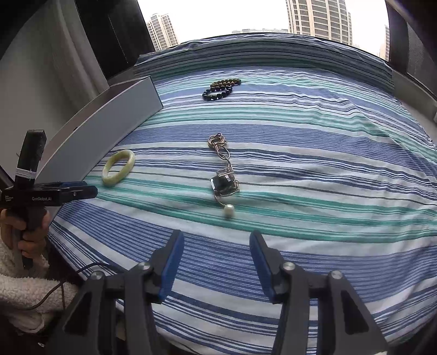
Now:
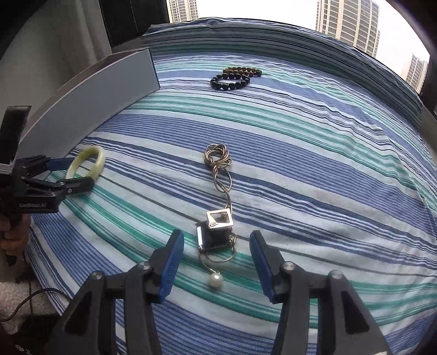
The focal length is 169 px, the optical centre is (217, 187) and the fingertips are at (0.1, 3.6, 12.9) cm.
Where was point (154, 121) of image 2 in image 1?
[166, 130]
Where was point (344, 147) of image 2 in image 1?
[311, 118]
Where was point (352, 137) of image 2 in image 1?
[319, 111]
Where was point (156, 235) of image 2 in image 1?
[185, 193]
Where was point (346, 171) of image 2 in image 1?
[313, 133]
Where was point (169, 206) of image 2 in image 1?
[189, 176]
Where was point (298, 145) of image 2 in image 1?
[274, 124]
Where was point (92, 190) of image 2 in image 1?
[125, 182]
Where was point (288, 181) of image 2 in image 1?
[268, 146]
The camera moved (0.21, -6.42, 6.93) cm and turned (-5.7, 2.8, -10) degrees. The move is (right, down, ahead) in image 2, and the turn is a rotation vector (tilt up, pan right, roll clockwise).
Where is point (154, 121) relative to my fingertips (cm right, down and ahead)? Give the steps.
In image 1: (166, 130)
Lens distortion: large, but it mostly cancels out here
With the camera's turn undone = (166, 130) rotated by (5.7, -2.8, 10) degrees = (167, 100)
Shift in y = 100 - 121 = -21 px
Pixels from centre = 100 - 187 = -87 px
Depth = (focal length * move down - pixels from centre * move ahead) / shift = (169 * (-6.42) - (-87) * 6.93) / (-21) = (-1084.98 - (-602.91)) / (-21) = -482.07 / (-21) = 23.0 cm
Right of the camera ≈ -9.5 cm
Down from the camera ≈ -10.0 cm
From the fingertips = (right, down, depth) - fingertips = (-9.5, -10.0, 23.0) - (0.1, 3.6, 12.9) = (-9.6, -13.6, 10.1) cm
If I closed now, would that point be between the fingertips? no
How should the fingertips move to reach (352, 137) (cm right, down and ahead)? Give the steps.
In image 1: (319, 111)
Lens distortion: too large to triangulate
Depth ≈ 19.5 cm
Right of the camera ≈ 21.5 cm
Down from the camera ≈ -7.9 cm
From the fingertips = (right, down, depth) - fingertips = (21.5, -7.9, 19.5) - (0.1, 3.6, 12.9) = (21.4, -11.5, 6.6) cm
If I closed now, would that point be between the fingertips? no
